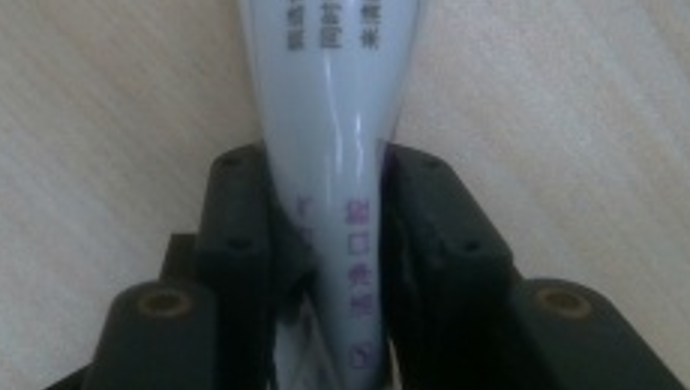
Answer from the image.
Depth estimate for the white toothpaste tube at pixel <346, 16>, please.
Its depth is about 8.1 centimetres.
Looking at this photo, what's the depth of point <631, 88>?
That's 14.1 centimetres.
What is the depth value of point <565, 169>?
About 14.4 centimetres from the camera.
Which object lies further away from the lens, point <109, 283> or point <220, 277>?
I think point <109, 283>.
Checking: how far is point <331, 64> from the white toothpaste tube at pixel <346, 16>?
0.6 centimetres or so.
As seen in the photo, which lies farther from the camera: point <91, 268> or point <412, 367>?
point <91, 268>
Point <331, 64> closer than 10 centimetres to the lens?
Yep.
